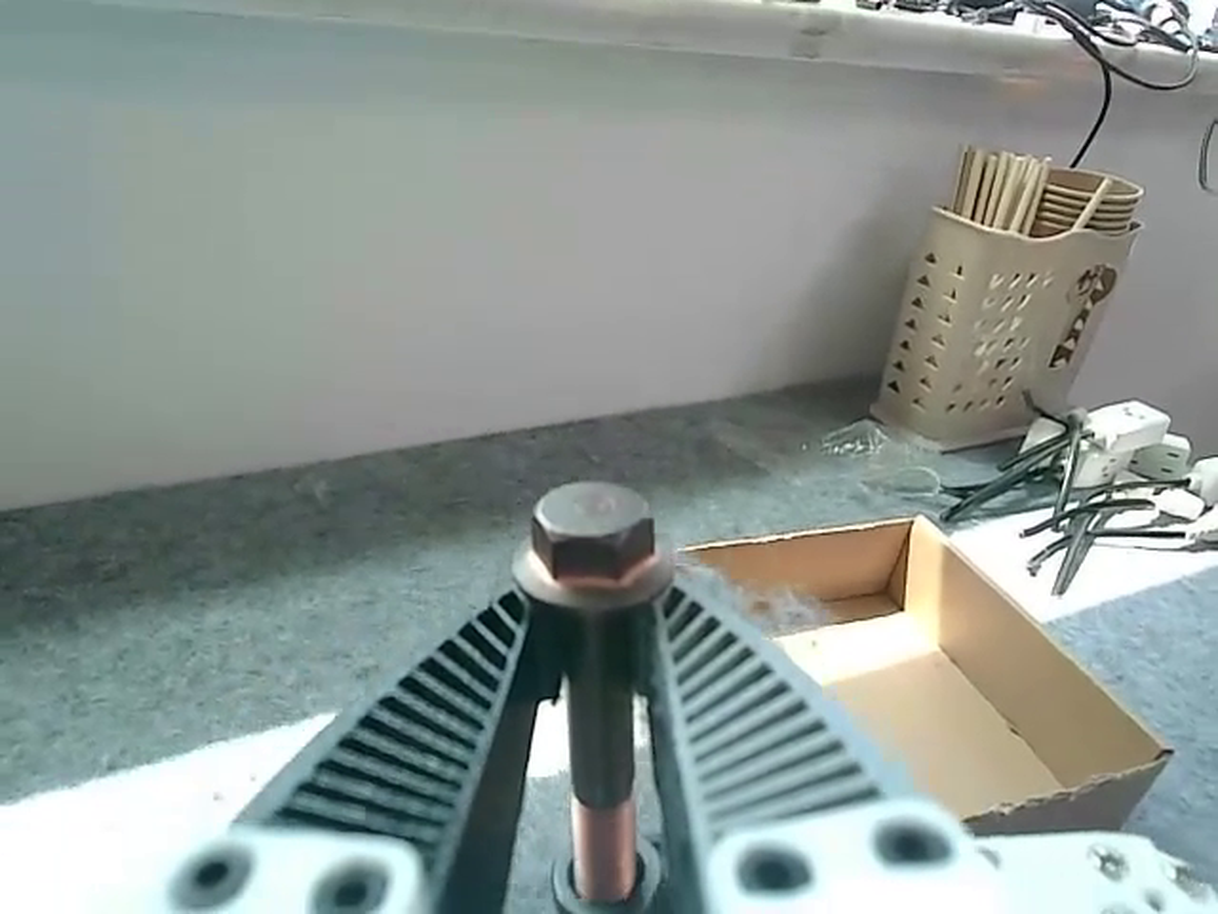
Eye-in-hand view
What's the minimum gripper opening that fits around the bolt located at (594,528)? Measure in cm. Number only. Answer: 1.8
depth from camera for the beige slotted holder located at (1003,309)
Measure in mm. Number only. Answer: 566
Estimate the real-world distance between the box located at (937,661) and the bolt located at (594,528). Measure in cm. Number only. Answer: 34.8
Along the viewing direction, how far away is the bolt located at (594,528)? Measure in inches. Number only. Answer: 4.7
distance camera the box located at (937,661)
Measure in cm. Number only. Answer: 41.5
